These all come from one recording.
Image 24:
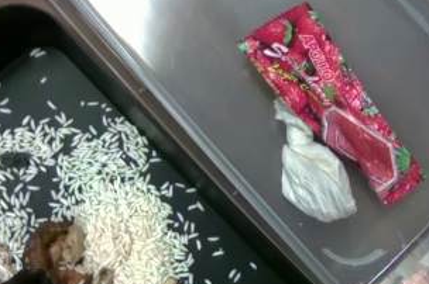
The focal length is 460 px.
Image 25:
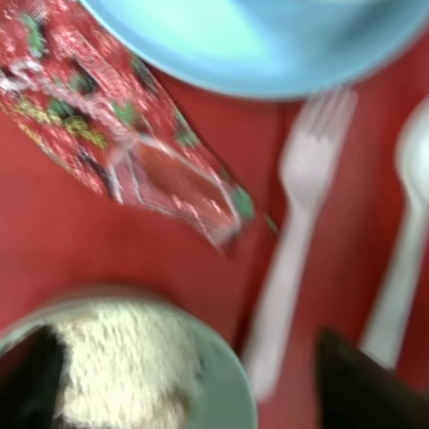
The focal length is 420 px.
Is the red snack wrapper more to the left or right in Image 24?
Right.
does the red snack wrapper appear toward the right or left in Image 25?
Left.
